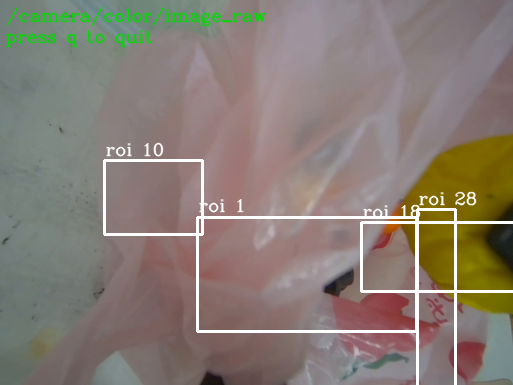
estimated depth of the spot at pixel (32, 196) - 10.2 cm
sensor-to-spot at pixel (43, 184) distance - 10.5 cm
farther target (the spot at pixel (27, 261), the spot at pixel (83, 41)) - the spot at pixel (83, 41)
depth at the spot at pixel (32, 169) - 10.3 cm
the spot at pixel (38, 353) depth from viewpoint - 9.7 cm
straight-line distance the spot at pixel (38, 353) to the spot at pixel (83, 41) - 15.7 cm
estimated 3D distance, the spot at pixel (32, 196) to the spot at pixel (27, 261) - 2.9 cm
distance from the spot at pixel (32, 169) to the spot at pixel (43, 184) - 0.8 cm
